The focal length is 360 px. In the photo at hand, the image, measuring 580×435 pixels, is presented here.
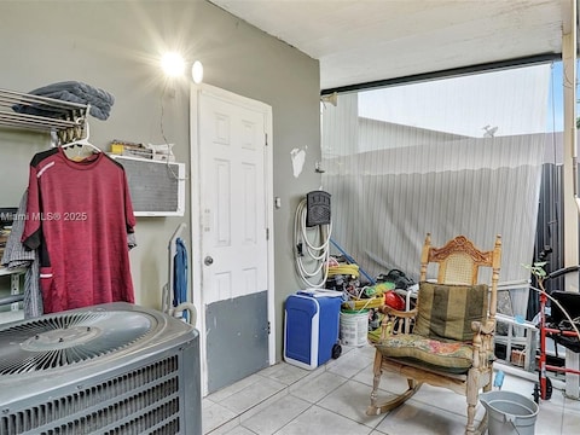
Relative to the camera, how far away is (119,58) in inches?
86.9

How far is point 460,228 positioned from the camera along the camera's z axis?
3918 mm

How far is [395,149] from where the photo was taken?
14.7 ft

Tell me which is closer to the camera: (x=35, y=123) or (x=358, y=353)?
(x=35, y=123)

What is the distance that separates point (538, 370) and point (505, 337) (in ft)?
2.72

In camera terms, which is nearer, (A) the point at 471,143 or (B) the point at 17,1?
(B) the point at 17,1

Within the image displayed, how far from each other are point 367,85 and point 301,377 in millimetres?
3640

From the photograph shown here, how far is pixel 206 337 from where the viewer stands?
2690mm

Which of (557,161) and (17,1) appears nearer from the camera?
(17,1)

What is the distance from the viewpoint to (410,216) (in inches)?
169

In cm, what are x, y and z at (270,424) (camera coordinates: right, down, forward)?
(-12, 136, 235)

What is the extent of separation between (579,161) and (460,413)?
8.71 ft

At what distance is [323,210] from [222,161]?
4.11 feet

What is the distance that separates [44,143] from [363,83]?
12.5 ft

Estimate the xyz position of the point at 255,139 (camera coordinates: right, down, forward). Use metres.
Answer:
(-0.28, -0.67, 3.08)

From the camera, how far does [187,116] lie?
8.47ft

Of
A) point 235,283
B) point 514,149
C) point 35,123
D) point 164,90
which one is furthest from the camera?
point 514,149

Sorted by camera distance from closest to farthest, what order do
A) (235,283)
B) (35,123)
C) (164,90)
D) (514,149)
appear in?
(35,123) < (164,90) < (235,283) < (514,149)

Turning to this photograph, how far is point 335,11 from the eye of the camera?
9.22 ft

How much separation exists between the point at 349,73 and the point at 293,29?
1.36 metres

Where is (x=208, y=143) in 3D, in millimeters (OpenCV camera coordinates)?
(-595, -553, 2703)

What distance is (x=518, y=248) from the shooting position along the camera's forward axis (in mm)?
3519

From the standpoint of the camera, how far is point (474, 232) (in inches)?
150
